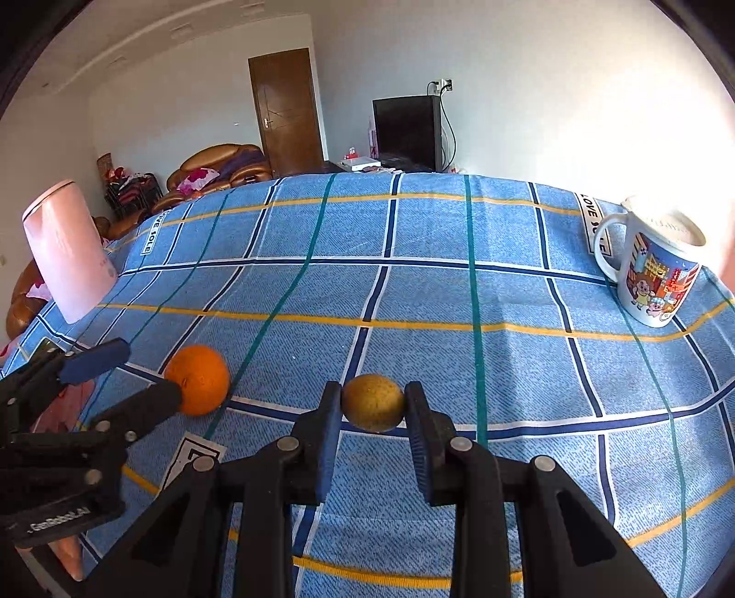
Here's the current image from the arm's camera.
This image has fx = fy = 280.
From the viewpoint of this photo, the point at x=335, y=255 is 26.6 centimeters away.
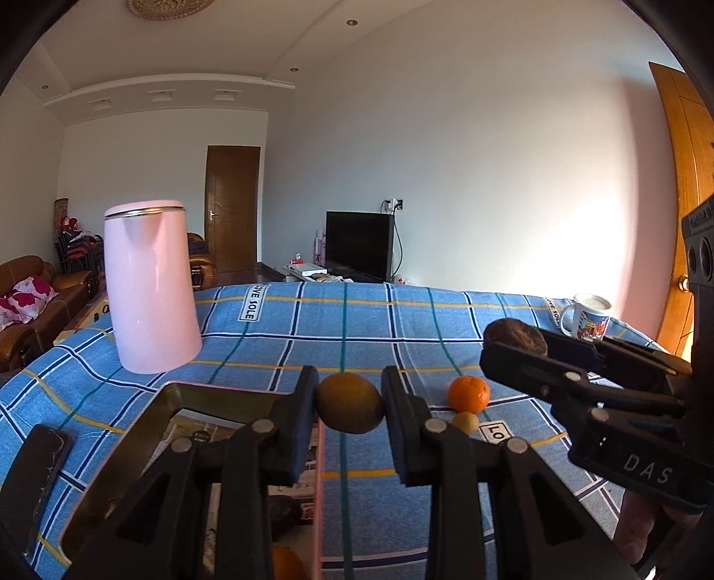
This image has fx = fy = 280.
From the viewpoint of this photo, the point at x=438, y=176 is 143.4 centimeters away.
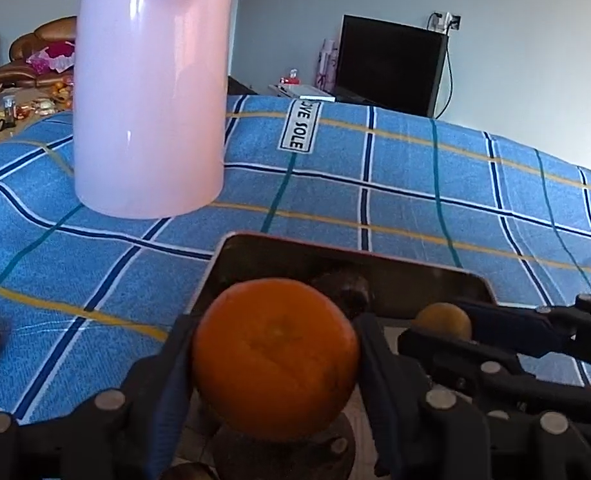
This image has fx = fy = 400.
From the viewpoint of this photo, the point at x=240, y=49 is 385.9 centimeters away.
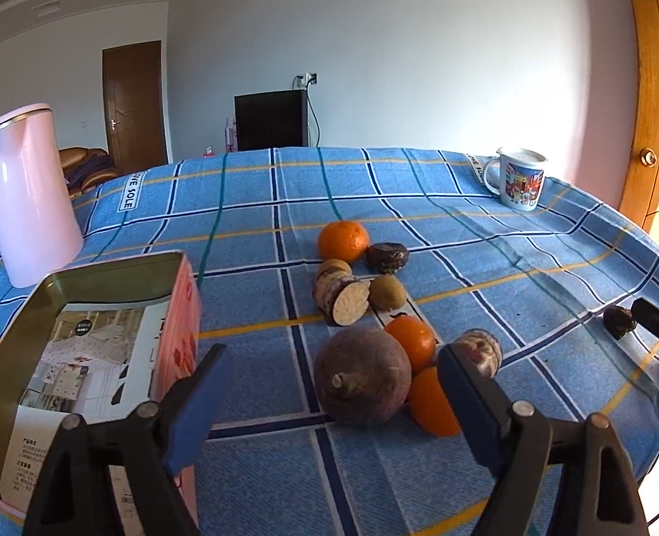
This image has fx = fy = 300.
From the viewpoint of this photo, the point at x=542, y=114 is 82.5 centimeters away.
